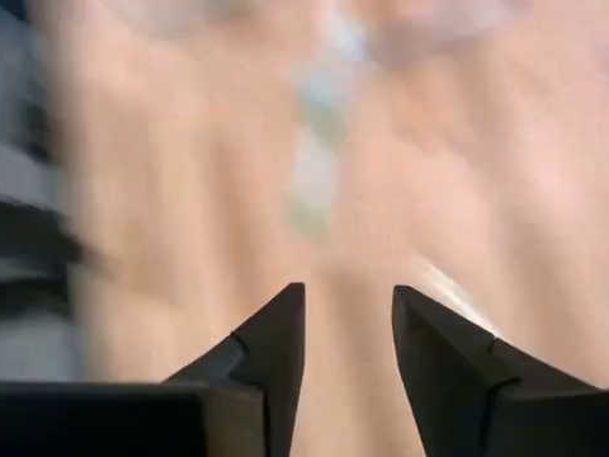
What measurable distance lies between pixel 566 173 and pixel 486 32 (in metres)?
0.129

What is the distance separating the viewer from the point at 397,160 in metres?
0.332

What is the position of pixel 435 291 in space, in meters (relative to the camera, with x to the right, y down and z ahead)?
(0.100, 0.048, 0.311)

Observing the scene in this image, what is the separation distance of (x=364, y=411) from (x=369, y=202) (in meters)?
0.163

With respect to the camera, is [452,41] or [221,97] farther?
[221,97]

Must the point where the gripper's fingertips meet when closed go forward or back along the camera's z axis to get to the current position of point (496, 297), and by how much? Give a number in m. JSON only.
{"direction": "forward", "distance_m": 0.190}

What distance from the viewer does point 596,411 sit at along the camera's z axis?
1.57 inches

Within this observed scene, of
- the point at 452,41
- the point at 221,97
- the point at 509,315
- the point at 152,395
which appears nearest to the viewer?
the point at 152,395

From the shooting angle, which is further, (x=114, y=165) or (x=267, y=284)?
(x=114, y=165)

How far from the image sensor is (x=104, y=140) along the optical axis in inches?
16.27

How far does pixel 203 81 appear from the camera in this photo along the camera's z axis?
15.39 inches

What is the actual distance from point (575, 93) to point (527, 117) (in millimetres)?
37

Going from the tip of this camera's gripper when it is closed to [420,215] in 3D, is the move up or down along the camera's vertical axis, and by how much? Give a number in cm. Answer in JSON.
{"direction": "up", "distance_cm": 2.9}

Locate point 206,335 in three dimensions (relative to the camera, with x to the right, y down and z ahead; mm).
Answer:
(-85, 93, 357)

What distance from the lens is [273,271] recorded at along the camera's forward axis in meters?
0.348

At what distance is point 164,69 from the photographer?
1.328 ft

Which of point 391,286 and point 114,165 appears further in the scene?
point 114,165

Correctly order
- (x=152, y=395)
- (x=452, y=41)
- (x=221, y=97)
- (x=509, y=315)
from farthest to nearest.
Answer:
(x=221, y=97) > (x=452, y=41) > (x=509, y=315) > (x=152, y=395)

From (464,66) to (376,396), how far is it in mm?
269

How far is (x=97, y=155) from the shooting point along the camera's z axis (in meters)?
0.413

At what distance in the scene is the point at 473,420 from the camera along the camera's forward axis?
6.3 cm

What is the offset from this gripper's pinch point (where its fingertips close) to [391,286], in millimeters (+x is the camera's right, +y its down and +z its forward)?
(56, 26, 211)

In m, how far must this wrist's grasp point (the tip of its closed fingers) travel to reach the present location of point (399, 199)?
0.231

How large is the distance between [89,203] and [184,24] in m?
0.200

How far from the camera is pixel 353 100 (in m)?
0.348

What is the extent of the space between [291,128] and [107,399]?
1.120ft

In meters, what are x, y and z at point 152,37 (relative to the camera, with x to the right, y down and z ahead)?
(-0.152, -0.192, 0.414)
